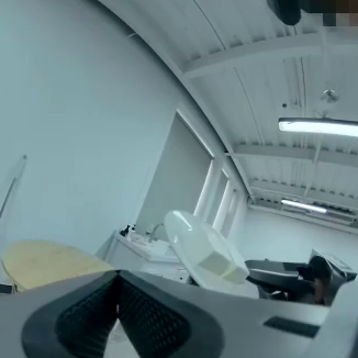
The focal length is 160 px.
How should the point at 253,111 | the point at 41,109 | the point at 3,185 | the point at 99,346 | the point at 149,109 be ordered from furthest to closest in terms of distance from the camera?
1. the point at 253,111
2. the point at 149,109
3. the point at 41,109
4. the point at 3,185
5. the point at 99,346

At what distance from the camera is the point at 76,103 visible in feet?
3.512

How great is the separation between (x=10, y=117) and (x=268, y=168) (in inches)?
178.55

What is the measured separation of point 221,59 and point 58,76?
1.562 meters

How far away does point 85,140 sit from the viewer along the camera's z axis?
1165 millimetres

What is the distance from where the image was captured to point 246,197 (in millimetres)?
5433

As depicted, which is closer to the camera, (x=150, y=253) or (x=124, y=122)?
(x=150, y=253)

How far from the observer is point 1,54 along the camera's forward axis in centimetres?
55.2

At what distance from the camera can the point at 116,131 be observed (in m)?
1.401

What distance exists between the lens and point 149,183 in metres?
1.814

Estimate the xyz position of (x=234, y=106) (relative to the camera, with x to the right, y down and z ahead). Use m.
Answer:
(0.863, -1.057, 2.511)

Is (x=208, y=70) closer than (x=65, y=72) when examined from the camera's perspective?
No

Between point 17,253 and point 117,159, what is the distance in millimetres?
1138

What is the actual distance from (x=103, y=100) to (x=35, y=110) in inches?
23.09

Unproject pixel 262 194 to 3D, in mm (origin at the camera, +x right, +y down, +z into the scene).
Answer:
(2717, 469, 5469)

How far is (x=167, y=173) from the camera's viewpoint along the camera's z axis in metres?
2.282

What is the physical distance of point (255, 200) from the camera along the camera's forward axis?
5692 mm

